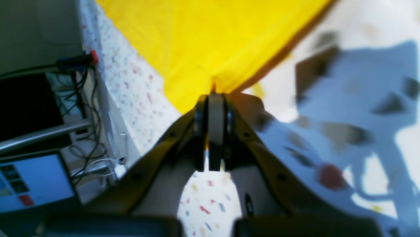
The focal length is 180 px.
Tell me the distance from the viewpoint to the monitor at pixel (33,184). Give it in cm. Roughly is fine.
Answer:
62 centimeters.
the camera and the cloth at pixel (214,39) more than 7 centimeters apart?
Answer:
Yes.
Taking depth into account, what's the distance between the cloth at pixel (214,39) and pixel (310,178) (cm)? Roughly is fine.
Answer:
11 centimeters.
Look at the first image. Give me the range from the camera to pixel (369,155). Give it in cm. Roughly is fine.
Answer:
8 centimeters.
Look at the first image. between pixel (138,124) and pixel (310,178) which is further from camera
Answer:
Pixel (138,124).
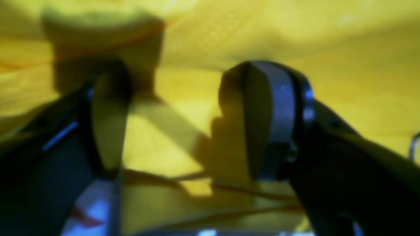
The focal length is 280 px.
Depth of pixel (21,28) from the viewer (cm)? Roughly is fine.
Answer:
11 centimeters.
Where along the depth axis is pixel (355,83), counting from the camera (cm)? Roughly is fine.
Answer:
12 centimeters.
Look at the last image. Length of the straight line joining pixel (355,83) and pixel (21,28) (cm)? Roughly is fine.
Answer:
14 centimeters.
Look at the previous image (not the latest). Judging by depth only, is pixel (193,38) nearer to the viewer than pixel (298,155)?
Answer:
No.
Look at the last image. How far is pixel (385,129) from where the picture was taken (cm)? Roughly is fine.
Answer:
12 centimeters.
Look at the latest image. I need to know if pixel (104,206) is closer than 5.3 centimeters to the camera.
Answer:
No.
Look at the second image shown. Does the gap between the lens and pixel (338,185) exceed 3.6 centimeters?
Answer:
Yes.
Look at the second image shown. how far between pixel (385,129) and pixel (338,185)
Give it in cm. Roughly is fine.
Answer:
6 centimeters.
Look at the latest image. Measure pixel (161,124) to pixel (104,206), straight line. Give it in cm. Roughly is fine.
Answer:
4 centimeters.
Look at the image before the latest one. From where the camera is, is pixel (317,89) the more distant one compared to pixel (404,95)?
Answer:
Yes.
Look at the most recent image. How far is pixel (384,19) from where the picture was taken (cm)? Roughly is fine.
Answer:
11 centimeters.
